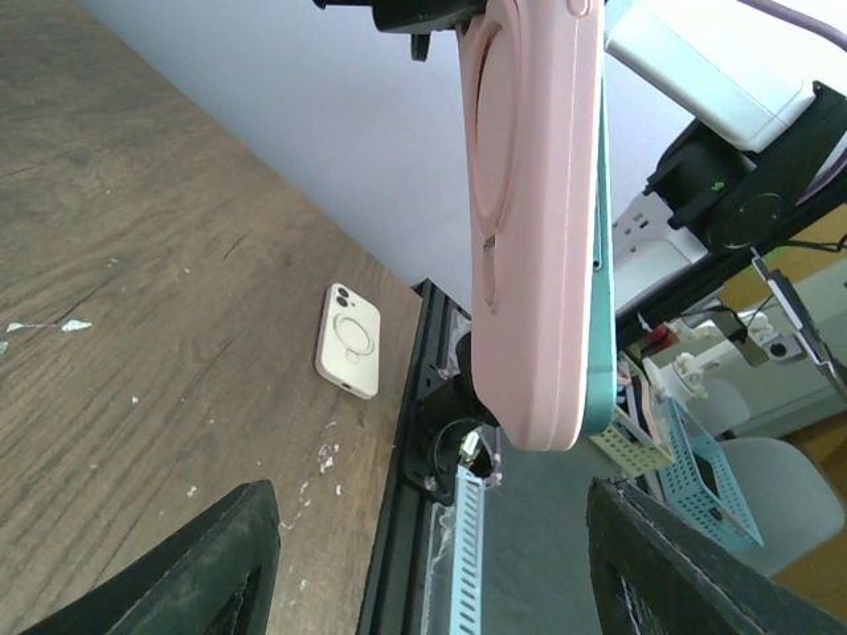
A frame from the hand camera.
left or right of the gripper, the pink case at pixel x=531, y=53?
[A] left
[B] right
[B] right
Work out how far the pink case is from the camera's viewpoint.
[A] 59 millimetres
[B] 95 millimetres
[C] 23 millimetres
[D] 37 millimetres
[B] 95 millimetres
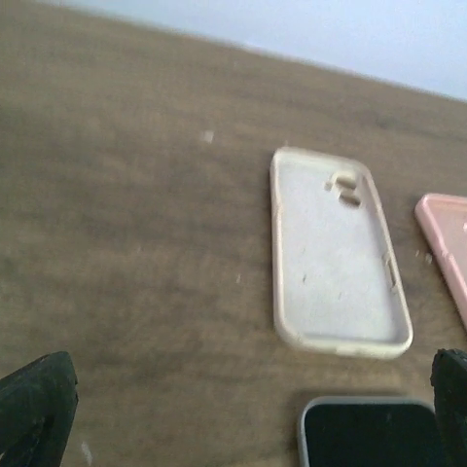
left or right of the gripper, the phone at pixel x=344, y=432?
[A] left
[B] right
[B] right
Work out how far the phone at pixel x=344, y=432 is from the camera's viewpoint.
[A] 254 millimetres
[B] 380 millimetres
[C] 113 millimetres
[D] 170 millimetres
[D] 170 millimetres
